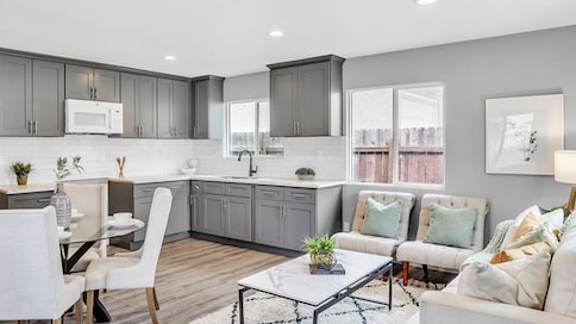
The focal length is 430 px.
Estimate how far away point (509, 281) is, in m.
1.841
